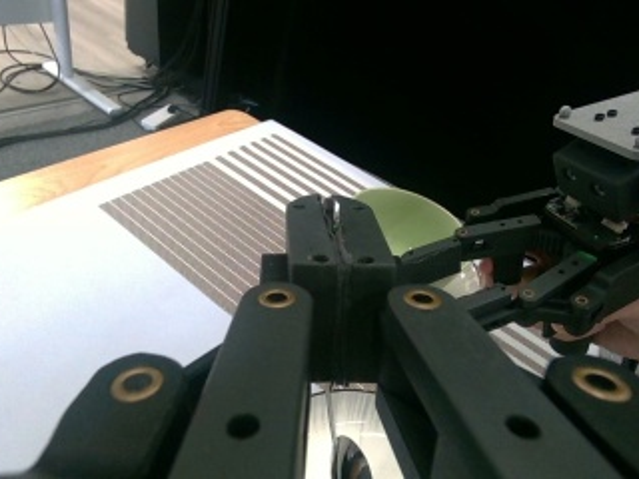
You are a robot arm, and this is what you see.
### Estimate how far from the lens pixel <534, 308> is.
About 21.5cm.

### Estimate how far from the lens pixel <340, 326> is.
About 9.0cm.

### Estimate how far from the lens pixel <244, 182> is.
About 51.6cm.

